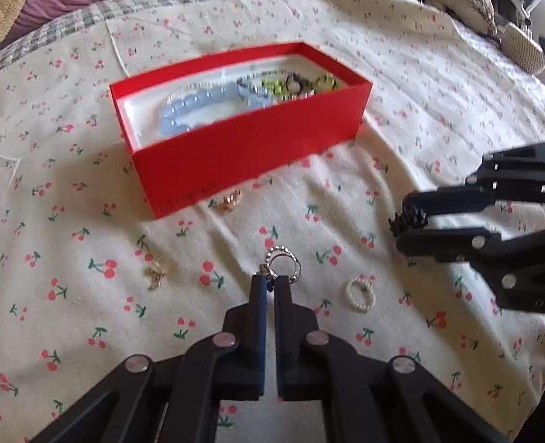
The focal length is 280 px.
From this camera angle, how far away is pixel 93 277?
0.138 m

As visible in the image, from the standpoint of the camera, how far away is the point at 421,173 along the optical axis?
22.1cm

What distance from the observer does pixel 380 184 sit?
0.660ft

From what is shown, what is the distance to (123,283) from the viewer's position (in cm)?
14.3

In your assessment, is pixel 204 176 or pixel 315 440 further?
pixel 204 176

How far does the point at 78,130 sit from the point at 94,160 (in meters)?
0.047

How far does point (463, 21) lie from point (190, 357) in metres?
0.975

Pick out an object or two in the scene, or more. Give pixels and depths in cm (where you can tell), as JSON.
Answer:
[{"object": "blue bead bracelet", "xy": [190, 107]}, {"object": "open red box", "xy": [254, 146], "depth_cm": 17.2}, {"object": "small pearl ring", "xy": [359, 294]}]

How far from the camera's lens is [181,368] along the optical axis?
0.224ft

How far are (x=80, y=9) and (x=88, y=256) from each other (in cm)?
55.3

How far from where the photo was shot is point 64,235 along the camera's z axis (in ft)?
0.474

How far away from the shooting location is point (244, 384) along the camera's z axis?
0.226 ft

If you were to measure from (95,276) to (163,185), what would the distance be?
6.9 centimetres

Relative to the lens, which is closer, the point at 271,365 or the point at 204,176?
the point at 271,365

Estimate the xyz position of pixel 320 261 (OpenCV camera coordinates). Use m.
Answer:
(0.029, 0.025, 0.170)

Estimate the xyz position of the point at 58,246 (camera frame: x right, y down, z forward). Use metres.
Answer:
(-0.136, 0.017, 0.140)

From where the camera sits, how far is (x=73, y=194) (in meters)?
0.165
